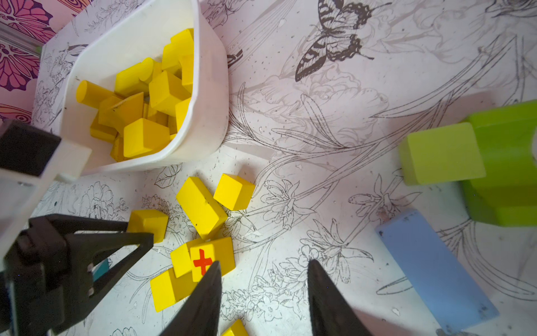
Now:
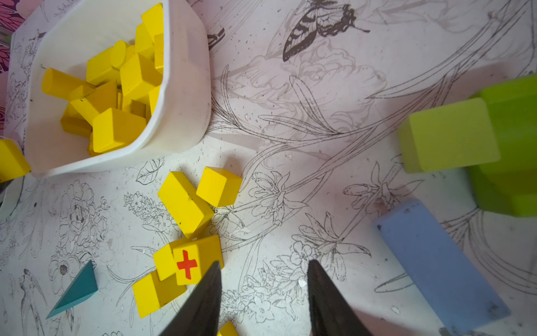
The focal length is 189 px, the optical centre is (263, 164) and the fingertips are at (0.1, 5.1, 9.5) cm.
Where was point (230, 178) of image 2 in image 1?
[245, 185]
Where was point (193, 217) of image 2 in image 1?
[209, 219]
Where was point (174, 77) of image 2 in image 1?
[201, 94]
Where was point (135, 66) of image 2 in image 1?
[164, 82]
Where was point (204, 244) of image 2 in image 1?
[219, 244]
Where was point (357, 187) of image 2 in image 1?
[361, 197]
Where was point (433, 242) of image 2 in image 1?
[429, 248]
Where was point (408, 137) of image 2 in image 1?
[407, 154]
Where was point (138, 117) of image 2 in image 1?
[163, 127]
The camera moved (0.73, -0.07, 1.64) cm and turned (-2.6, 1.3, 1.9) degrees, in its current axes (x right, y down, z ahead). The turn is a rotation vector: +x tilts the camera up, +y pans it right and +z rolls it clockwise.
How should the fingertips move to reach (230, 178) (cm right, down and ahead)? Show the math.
Match in image 1: (245, 185)
Lens distortion: small
With the camera's turn undone = (245, 185) rotated by (2.6, -1.3, -1.9) degrees = (241, 177)
Parallax in x = 241 - 230 = 11 px
Pixels from centre = 241 - 263 = -22 px
Depth = (focal length · move right - pixels from centre · move ahead) / parallax = (189 · 0.73 - (-22) · 1.64) / 11 = (137.97 - (-36.08)) / 11 = 174.05 / 11 = 15.8 cm
Right of the camera = (x - centre x) · depth / focal length = (230 - 263) · 15.8 / 189 = -2.8 cm
Down from the camera = (y - centre y) · depth / focal length = (178 - 164) · 15.8 / 189 = 1.2 cm
Offset = (right, down, depth) - fingertips = (-2.8, 1.2, 15.8) - (0.1, 5.1, 9.5) = (-2.9, -3.9, 6.3) cm
Would the fingertips close on that exact spot? no
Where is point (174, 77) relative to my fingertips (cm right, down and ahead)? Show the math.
Match in image 1: (201, 94)
Lens distortion: small
With the camera's turn undone = (201, 94) rotated by (2.6, -1.3, -1.9) degrees = (193, 86)
Parallax in x = 193 - 174 = 19 px
Pixels from centre = 193 - 263 = -70 px
Depth = (focal length · move right - pixels from centre · move ahead) / parallax = (189 · 0.73 - (-70) · 1.64) / 19 = (137.97 - (-114.8)) / 19 = 252.77 / 19 = 13.3 cm
Right of the camera ≈ -6.2 cm
Down from the camera ≈ -5.7 cm
Offset = (right, down, depth) - fingertips = (-6.2, -5.7, 13.3) - (0.1, 5.1, 9.5) = (-6.3, -10.8, 3.8) cm
Would the fingertips close on that exact spot? no
